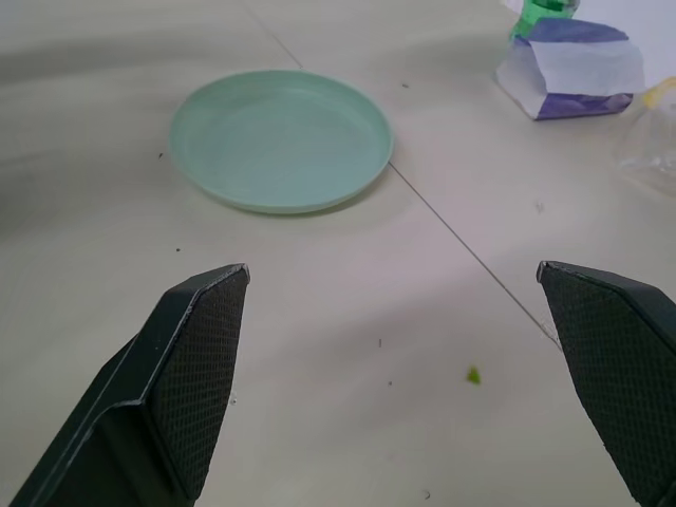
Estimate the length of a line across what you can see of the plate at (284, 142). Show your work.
Real span ≈ 19.3 cm
Edges: (169, 142), (392, 142)
Apparent span = 392 − 169 = 223 px
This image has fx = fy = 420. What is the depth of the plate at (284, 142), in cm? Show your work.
Depth = focal length × real span / apparent span = 420 × 19.3 / 223 = 36.3 cm
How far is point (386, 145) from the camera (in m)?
0.38
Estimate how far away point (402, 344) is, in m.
0.27
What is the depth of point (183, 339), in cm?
6.7
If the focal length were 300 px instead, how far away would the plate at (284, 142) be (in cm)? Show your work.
Depth = focal length × real span / apparent span = 300 × 19.3 / 223 = 26.0 cm
